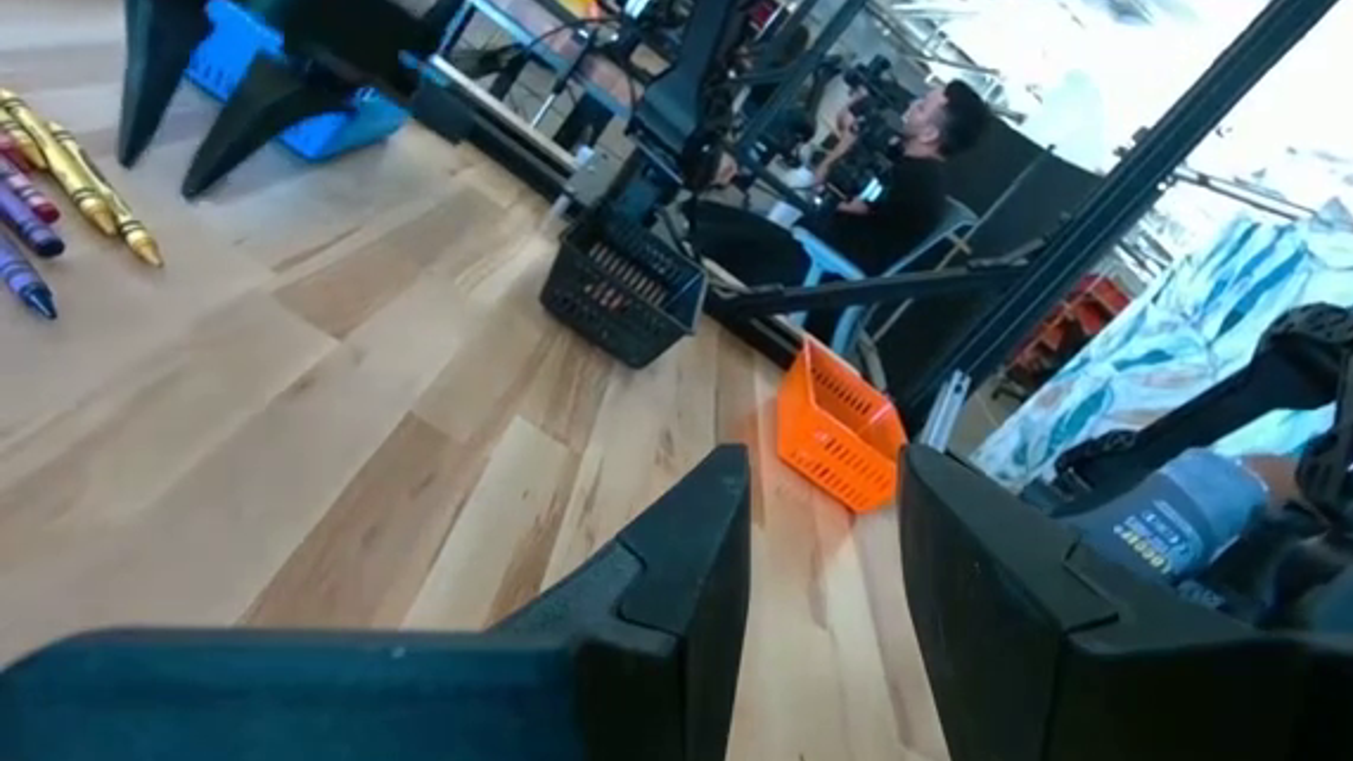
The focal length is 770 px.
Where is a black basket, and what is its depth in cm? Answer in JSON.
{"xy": [624, 292], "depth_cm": 52.7}
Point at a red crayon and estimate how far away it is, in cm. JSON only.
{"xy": [13, 176], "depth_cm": 30.6}
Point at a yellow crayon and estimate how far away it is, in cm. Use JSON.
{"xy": [138, 240], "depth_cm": 32.4}
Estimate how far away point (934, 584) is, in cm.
8.8
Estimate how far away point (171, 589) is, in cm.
23.2
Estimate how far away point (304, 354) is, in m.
0.347
